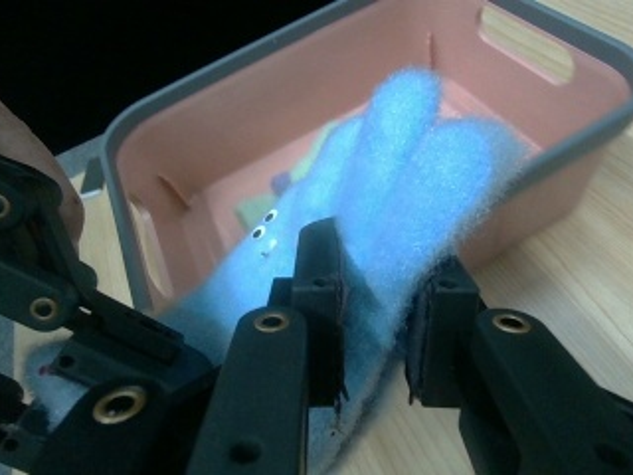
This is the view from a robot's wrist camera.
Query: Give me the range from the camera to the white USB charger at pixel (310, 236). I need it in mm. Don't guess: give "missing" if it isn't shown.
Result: missing
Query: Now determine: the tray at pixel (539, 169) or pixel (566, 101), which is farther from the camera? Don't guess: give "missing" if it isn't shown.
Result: pixel (566, 101)
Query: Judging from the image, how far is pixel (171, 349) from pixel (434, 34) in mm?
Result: around 314 millimeters
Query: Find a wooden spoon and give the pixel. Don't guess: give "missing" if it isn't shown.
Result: missing
